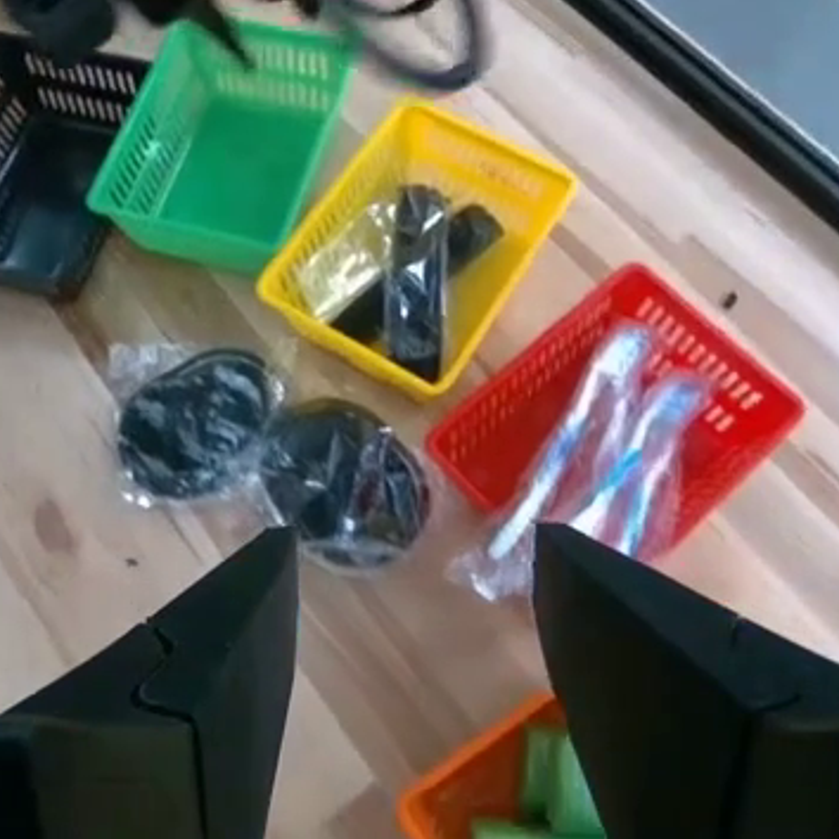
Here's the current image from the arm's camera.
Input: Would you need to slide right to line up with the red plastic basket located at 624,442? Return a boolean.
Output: true
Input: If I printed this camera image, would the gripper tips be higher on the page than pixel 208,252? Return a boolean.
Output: false
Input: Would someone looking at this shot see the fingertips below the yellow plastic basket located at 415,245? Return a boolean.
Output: true
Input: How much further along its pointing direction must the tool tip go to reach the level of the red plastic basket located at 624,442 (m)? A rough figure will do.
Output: approximately 0.24 m
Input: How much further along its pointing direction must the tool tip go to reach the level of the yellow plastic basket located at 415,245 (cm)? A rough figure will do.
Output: approximately 35 cm
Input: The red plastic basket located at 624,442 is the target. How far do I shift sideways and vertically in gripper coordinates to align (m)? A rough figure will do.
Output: 0.12 m to the right, 0.08 m down
